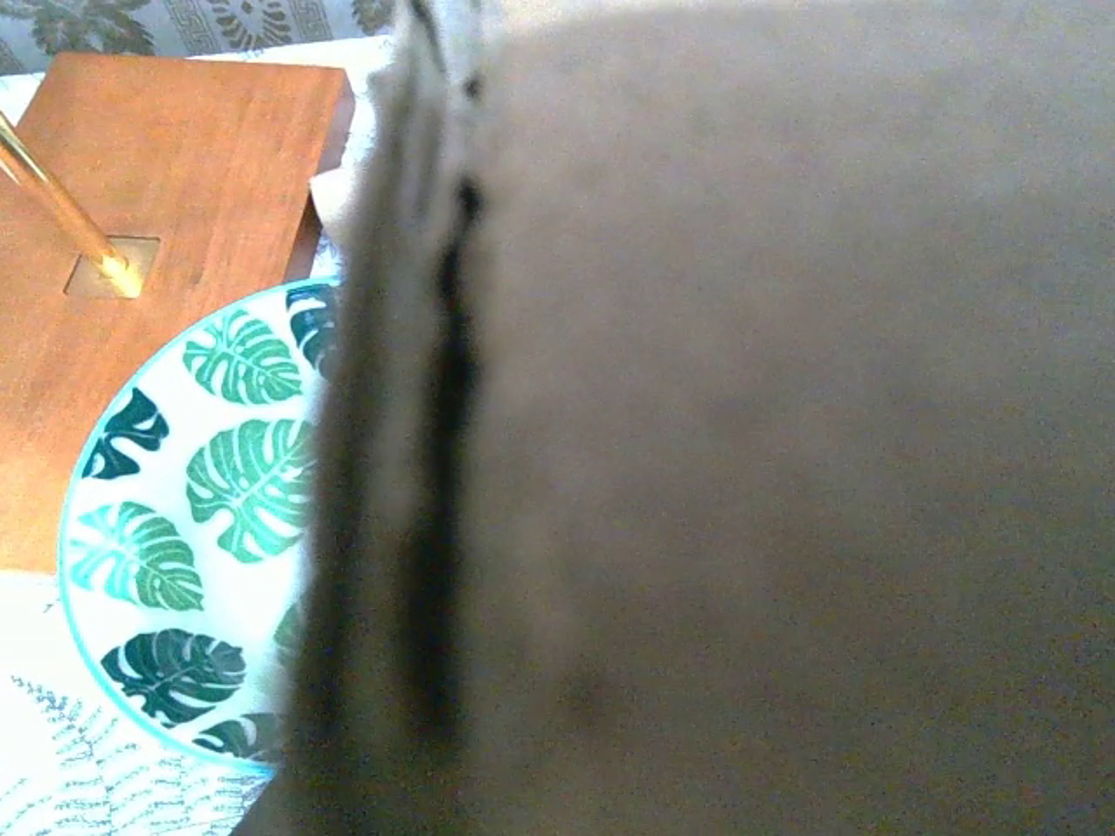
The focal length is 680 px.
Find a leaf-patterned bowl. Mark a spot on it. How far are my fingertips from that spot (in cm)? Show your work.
Where the fingertips would meet: at (576, 667), depth ≈ 9.4 cm
Leaf-patterned bowl: at (187, 500), depth ≈ 18.3 cm
Forward = object depth − fingertip depth = 18.3 − 9.4 = 8.9 cm
Right of the fingertips ≈ -10.4 cm
Down from the fingertips ≈ -1.2 cm
Straight-line distance = √(forward² + right² + down²) = √(8.9² + (-10.4)² + (-1.2)²) = 13.7 cm
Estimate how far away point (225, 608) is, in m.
0.183
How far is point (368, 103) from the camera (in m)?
0.291
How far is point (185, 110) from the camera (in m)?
0.263
